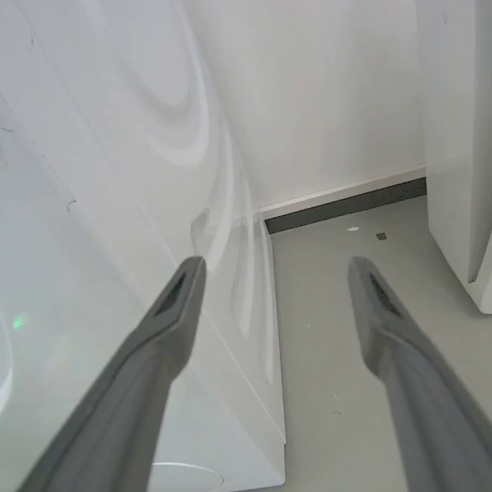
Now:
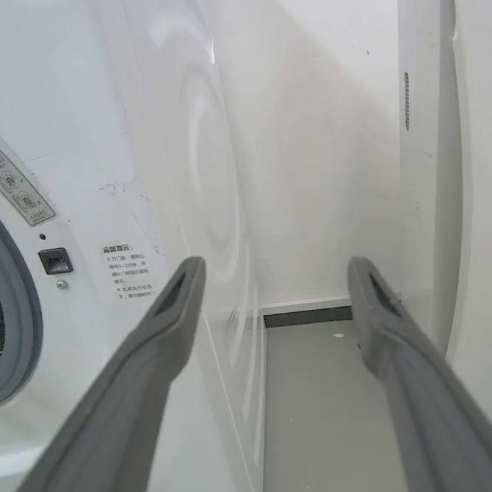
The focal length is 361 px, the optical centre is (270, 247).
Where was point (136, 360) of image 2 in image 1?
on the gripper
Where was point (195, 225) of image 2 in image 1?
[92, 58]
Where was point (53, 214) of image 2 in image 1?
out of view
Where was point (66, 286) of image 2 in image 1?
out of view
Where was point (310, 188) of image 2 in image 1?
[294, 43]
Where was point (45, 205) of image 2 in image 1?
out of view
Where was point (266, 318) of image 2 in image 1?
[267, 223]
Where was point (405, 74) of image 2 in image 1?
out of view
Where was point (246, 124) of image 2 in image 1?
out of view
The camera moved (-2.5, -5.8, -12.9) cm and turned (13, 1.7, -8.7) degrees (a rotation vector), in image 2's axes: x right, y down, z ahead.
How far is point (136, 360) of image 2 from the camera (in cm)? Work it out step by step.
Match in image 1: it moves with the camera, so can't triangulate
Depth: about 7.6 cm
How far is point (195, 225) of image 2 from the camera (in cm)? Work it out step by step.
Match in image 1: (92, 58)
Lens distortion: small
With the camera's turn undone = (92, 58) rotated by (-13, -1.7, 8.7) degrees = (118, 128)
Parallax in y = 128 - 225 = -97 px
Pixels from centre = 128 - 247 = -119 px
Depth = (focal length * move down - pixels from centre * move ahead) / parallax = (361 * (-5.8) - (-119) * (-12.9)) / (-97) = (-2093.8 - 1535.1) / (-97) = -3628.9 / (-97) = 37.4 cm
